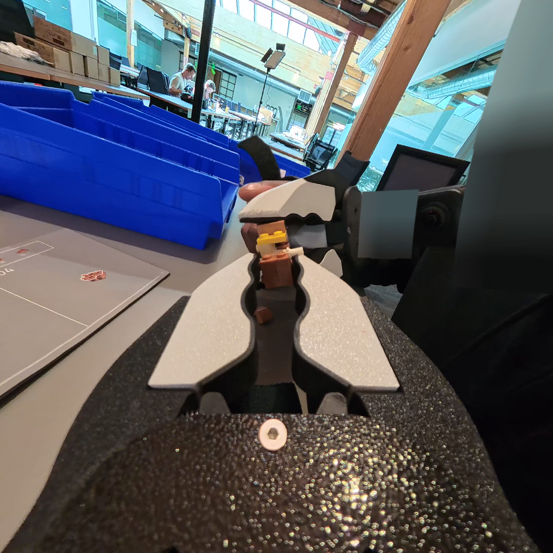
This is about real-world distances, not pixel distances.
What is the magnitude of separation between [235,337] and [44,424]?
0.455ft

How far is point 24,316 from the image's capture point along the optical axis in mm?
167

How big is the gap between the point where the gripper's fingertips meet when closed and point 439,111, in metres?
5.33

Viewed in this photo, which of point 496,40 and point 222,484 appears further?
point 496,40

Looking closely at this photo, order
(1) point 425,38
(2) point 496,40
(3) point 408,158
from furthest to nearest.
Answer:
1. (2) point 496,40
2. (1) point 425,38
3. (3) point 408,158

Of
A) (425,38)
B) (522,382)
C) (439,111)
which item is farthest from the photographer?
(439,111)

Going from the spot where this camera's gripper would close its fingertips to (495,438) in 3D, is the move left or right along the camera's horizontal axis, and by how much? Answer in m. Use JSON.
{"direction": "right", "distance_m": 0.164}

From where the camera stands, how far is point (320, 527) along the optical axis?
38 millimetres

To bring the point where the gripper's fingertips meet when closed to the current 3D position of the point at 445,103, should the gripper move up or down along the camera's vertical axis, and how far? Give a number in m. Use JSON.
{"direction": "up", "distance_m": 2.867}

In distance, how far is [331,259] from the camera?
183 millimetres

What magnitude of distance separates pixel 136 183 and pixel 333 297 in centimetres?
26.6

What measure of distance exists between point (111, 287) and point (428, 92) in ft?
19.02

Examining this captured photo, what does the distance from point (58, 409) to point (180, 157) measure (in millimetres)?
417

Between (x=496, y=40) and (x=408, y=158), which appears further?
(x=496, y=40)

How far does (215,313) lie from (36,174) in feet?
1.04

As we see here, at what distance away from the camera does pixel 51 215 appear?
0.27 metres

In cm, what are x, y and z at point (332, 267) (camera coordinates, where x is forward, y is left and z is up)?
(18.5, -4.5, 0.7)

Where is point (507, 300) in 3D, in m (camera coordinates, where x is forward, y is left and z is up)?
(0.194, -0.193, -0.020)

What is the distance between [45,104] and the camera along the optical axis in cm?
33.5

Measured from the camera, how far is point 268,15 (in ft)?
16.36

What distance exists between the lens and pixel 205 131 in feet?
2.40

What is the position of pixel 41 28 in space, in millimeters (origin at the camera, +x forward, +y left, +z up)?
(1845, 1866, 1969)

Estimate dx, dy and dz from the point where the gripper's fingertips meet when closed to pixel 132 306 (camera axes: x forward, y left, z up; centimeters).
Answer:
(6.5, 12.9, -3.8)

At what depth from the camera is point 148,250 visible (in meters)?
0.28

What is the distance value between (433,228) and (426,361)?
0.15 metres

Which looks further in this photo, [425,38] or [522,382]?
[425,38]

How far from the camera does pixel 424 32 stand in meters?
1.22
